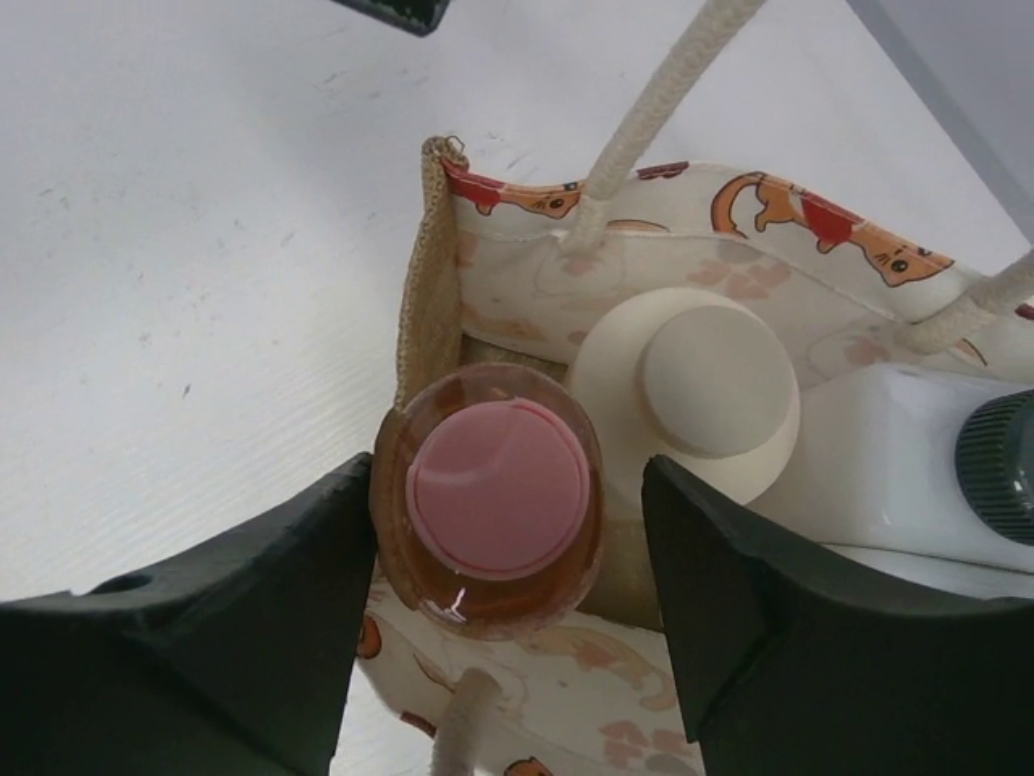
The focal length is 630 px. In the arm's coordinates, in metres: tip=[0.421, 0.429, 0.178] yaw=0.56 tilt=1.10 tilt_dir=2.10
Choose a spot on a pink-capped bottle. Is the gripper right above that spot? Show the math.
Pink-capped bottle: at (487, 500)
Spot straight below the gripper: (513, 466)
Error right in the picture ≈ -0.006 m
Error up in the picture ≈ -0.009 m
Picture right, in the arm's axes = (cos(yaw), sin(yaw)) = (cos(0.56), sin(0.56)) = (0.847, 0.531)
Picture up, in the arm's axes = (-sin(yaw), cos(yaw)) = (-0.531, 0.847)
Move = error right * picture right + error up * picture up = -0.006 * (0.847, 0.531) + (-0.009) * (-0.531, 0.847) = (0.000, -0.011) m
New position = tip + move = (0.421, 0.429) + (0.000, -0.011) = (0.421, 0.418) m
Distance to move = sqrt(0.000^2 + (-0.011)^2) = 0.011 m
Lined up (within 0.02 m)? 0.011 < 0.02, so yes
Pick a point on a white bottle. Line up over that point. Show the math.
White bottle: at (907, 476)
Spot straight below the gripper: (513, 466)
Error right in the picture ≈ 0.092 m
Error up in the picture ≈ -0.002 m
Picture right, in the arm's axes = (cos(yaw), sin(yaw)) = (cos(0.56), sin(0.56)) = (0.847, 0.531)
Picture up, in the arm's axes = (-sin(yaw), cos(yaw)) = (-0.531, 0.847)
Move = error right * picture right + error up * picture up = 0.092 * (0.847, 0.531) + (-0.002) * (-0.531, 0.847) = (0.079, 0.047) m
New position = tip + move = (0.421, 0.429) + (0.079, 0.047) = (0.500, 0.476) m
Distance to move = sqrt(0.079^2 + 0.047^2) = 0.092 m
Already lined up (within 0.02 m)? 0.092 >= 0.02, so no
